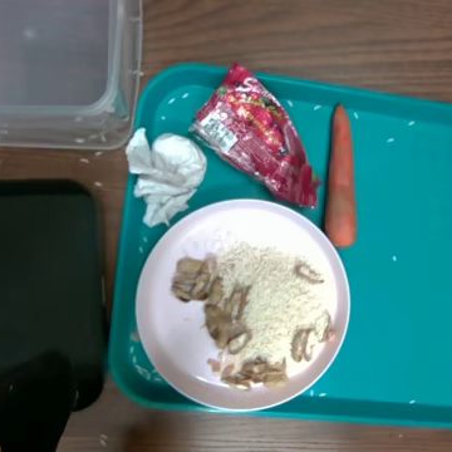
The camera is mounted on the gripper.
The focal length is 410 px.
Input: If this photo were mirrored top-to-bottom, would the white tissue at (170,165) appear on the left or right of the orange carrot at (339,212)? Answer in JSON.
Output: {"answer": "left"}
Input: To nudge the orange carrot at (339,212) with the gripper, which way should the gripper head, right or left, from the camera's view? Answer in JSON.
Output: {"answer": "right"}
